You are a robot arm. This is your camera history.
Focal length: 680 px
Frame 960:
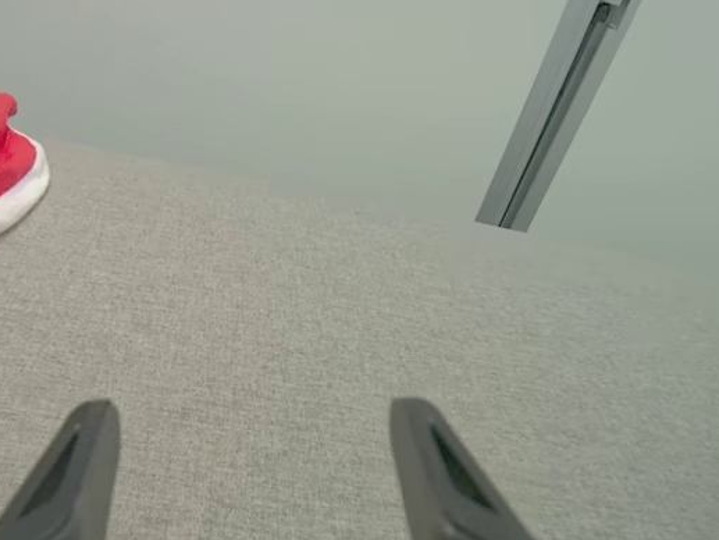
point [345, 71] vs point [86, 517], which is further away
point [345, 71]

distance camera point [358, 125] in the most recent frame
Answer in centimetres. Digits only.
76

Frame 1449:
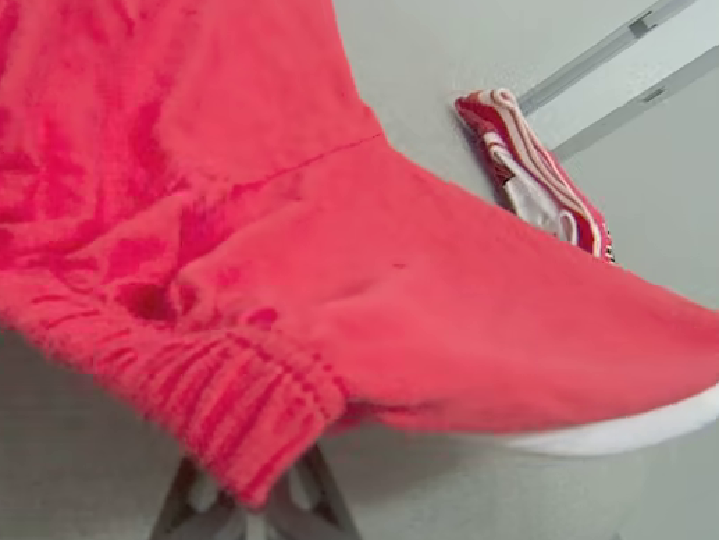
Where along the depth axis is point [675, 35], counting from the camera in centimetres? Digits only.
127

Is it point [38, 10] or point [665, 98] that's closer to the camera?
point [38, 10]

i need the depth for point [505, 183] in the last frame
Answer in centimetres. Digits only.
51

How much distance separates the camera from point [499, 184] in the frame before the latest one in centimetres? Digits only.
81

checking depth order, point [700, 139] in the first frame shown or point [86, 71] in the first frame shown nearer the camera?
point [86, 71] in the first frame shown

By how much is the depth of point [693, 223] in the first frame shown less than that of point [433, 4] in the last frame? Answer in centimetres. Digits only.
24

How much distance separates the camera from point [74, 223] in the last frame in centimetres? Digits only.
15

